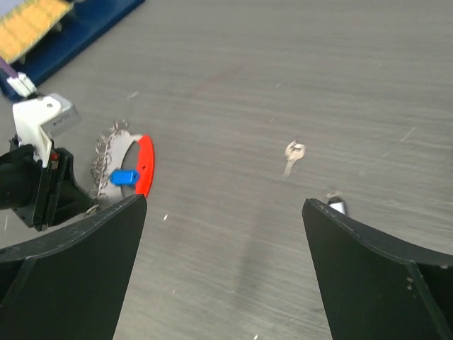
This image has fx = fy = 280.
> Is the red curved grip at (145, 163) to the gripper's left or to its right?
Left.
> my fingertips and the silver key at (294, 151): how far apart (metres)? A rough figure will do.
Around 0.25 m.
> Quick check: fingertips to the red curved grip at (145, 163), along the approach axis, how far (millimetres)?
Around 193 mm.
